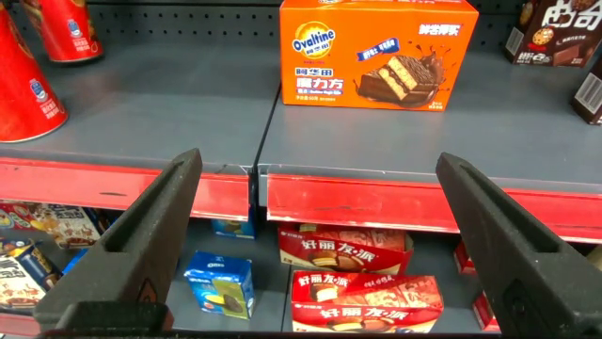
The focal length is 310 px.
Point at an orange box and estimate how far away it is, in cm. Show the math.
Pixel: (377, 56)
Endpoints: (280, 56), (465, 56)
Apparent size = 465 - 280 = 185 px
Real size: about 16.7 cm
Distance from the camera = focal length * real size / apparent size = 310 * 16.7 / 185 = 28.0 cm
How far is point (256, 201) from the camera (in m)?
0.268
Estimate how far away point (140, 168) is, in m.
0.269
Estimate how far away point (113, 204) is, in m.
0.276
